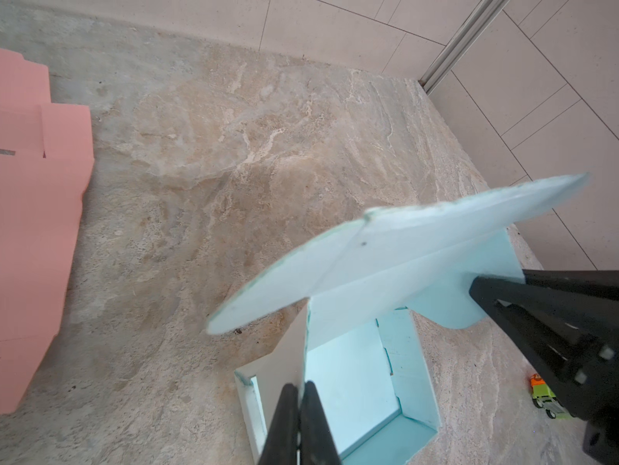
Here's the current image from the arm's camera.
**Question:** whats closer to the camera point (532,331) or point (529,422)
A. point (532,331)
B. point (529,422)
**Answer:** A

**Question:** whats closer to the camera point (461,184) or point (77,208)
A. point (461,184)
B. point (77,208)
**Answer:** B

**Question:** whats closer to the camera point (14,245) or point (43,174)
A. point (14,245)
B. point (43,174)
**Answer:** A

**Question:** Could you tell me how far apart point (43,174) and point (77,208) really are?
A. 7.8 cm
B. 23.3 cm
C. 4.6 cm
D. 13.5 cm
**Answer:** C

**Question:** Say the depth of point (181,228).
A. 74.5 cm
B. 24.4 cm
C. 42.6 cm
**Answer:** B

